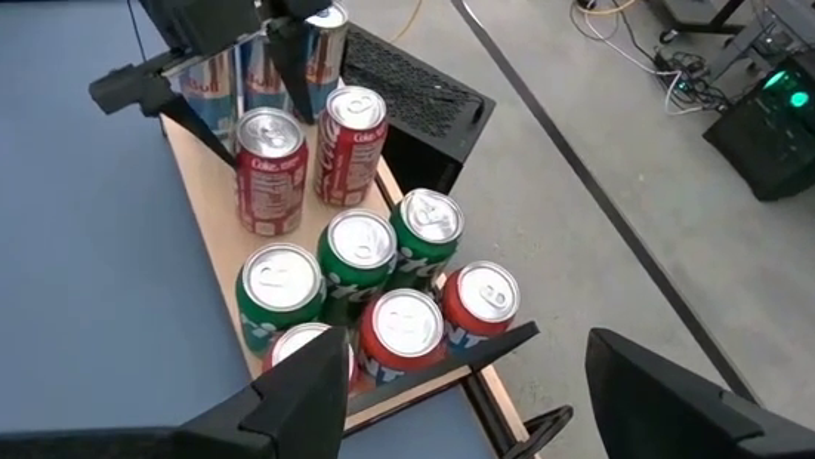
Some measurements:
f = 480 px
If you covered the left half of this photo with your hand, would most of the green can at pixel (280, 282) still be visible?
No

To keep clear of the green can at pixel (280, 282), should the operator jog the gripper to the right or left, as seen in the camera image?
Right

